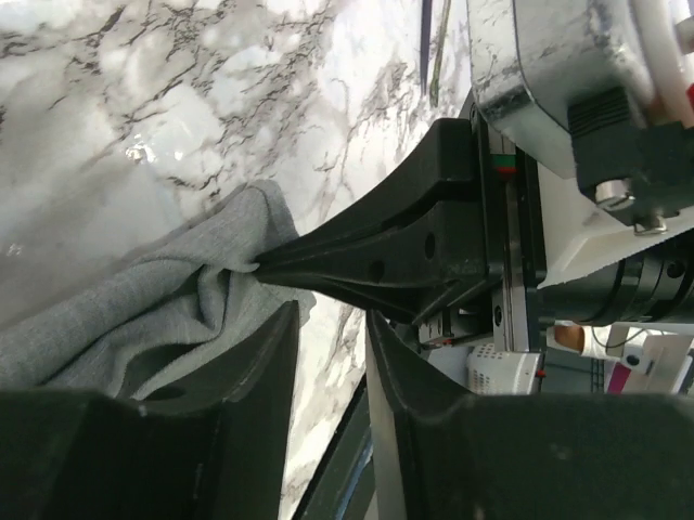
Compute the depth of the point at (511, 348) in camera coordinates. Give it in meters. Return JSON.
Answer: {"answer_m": 0.114}
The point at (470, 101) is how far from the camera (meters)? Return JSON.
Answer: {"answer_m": 0.131}
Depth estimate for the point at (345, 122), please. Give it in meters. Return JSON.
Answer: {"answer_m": 0.296}
